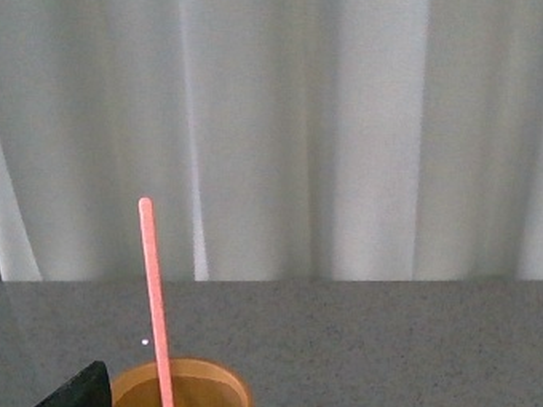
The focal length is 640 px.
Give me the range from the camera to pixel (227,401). 34.3 centimeters.
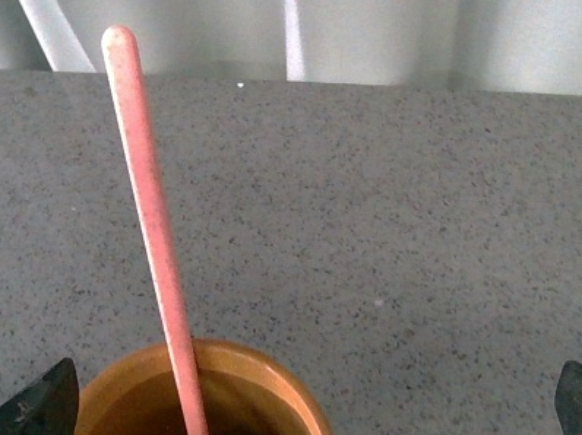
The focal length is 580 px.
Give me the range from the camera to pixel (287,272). 33.6 centimeters.
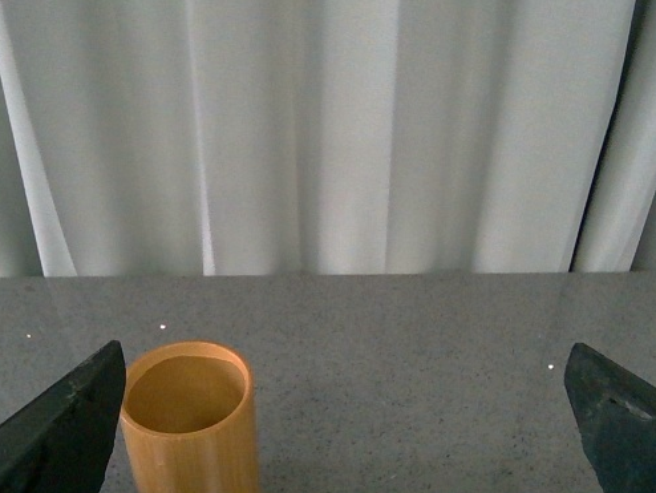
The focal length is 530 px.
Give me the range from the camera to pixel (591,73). 55.2 centimeters.
